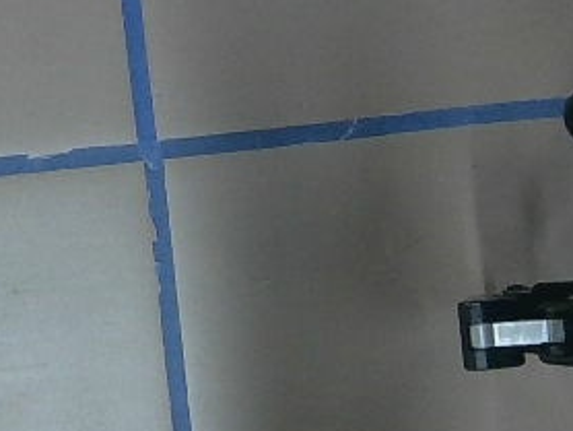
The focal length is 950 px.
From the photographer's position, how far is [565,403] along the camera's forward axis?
1.686ft

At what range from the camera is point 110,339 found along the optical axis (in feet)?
1.623

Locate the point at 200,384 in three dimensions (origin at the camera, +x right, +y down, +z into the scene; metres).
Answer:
(-0.045, 0.089, 0.499)

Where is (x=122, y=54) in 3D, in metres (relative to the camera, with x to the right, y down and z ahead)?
(-0.084, -0.082, 0.487)

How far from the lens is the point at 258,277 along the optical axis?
49.8 centimetres

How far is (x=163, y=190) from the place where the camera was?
49.2 centimetres

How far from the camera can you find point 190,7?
48.8 cm

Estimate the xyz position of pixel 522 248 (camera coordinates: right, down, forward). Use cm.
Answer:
(12.3, 1.7, 50.8)

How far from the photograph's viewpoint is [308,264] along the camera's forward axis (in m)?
0.500

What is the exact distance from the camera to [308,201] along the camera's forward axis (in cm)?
49.8

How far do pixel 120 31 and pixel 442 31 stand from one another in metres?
0.165

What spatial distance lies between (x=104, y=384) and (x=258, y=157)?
144mm

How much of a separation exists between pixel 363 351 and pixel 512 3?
195 millimetres

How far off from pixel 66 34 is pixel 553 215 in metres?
0.269

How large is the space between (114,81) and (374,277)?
0.554 feet

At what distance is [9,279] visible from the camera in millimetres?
489

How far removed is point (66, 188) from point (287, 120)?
0.119m

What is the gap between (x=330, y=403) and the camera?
1.656 ft
